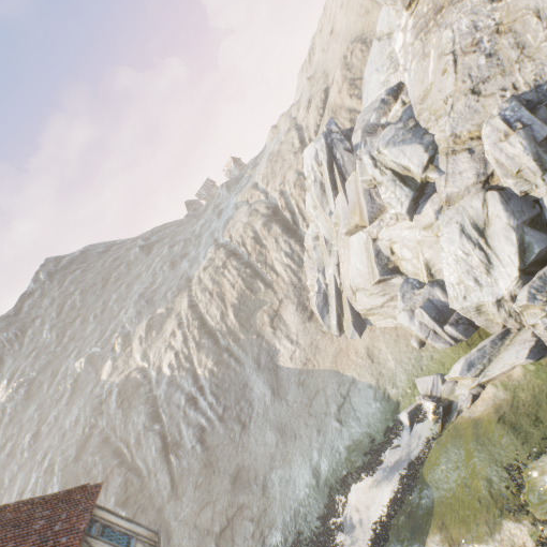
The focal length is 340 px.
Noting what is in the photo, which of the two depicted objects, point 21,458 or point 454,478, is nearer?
point 454,478

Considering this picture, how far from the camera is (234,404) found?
1292 inches

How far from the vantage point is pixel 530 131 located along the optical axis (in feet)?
46.2

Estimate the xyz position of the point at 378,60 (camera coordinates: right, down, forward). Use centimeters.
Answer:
(886, -1784, 2922)

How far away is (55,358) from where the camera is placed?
2990 inches

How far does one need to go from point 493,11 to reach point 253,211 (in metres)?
35.7

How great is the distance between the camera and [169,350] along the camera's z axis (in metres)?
45.9

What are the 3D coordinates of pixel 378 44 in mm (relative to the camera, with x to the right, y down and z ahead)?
(9090, -19677, 30026)

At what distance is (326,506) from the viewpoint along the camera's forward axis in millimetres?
19830

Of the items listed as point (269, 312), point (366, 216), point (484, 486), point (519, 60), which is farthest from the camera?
point (269, 312)

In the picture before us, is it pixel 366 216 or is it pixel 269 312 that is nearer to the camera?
pixel 366 216

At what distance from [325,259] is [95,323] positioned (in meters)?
63.4

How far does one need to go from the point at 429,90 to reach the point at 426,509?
21337 millimetres

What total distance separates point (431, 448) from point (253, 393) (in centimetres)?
1887

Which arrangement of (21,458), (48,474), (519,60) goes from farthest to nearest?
(21,458), (48,474), (519,60)

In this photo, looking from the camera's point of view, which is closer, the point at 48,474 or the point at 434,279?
the point at 434,279

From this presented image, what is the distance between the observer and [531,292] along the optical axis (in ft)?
44.2

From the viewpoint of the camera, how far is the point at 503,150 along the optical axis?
14943 millimetres

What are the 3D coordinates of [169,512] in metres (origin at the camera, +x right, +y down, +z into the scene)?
(-9.05, 21.04, 29.83)

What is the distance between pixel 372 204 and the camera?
79.6 ft

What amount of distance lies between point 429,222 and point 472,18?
9846mm

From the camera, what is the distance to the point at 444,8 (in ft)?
59.5

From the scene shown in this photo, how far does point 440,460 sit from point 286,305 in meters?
21.8
